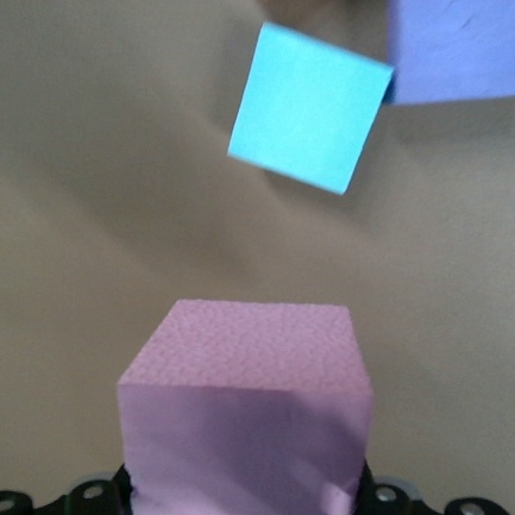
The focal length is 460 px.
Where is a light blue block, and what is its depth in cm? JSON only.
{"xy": [313, 95], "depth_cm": 20.9}
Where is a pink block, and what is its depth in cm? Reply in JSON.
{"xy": [246, 397], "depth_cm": 10.3}
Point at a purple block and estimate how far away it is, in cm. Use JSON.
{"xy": [452, 48], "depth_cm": 19.4}
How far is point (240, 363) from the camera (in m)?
0.11
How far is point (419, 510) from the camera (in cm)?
11.4
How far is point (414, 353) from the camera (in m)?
0.31
